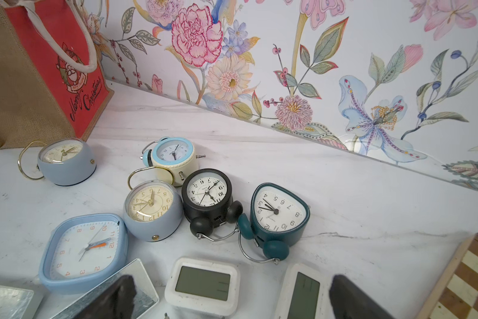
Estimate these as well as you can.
In which lateral direction, left or right, does the blue-rimmed bell clock located at (173, 153) sit relative to the gripper? Answer: Left.
After going 6 inches forward, am I still short of the blue-rimmed bell clock located at (173, 153)? (yes/no) Answer: Yes.
